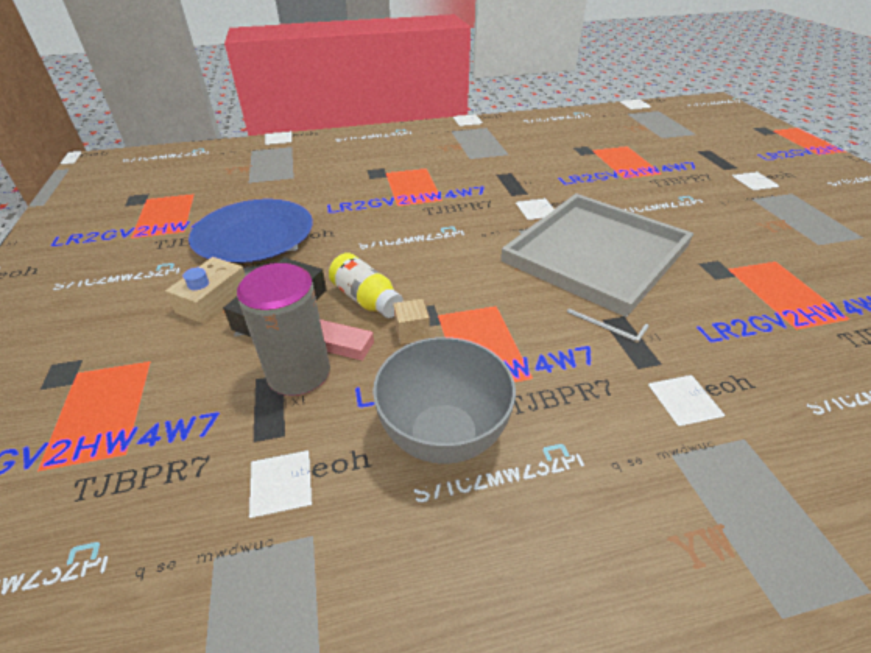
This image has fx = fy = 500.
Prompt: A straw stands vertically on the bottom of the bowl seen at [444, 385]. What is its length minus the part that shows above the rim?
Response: 0.06 m

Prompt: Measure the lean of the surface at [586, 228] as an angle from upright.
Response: 90 degrees

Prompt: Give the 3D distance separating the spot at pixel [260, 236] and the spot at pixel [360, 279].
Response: 0.23 m

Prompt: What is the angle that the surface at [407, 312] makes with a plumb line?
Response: 89 degrees

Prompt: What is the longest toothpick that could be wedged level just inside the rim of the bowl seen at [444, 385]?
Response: 0.12 m

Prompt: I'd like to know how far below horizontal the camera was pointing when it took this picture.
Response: 42 degrees

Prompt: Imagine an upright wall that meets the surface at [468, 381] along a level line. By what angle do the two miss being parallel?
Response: 31 degrees

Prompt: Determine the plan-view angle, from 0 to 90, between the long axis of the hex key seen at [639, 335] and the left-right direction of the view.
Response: 37 degrees

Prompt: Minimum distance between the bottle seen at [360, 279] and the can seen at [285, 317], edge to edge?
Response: 0.08 m

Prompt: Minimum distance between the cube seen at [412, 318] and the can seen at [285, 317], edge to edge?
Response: 0.08 m

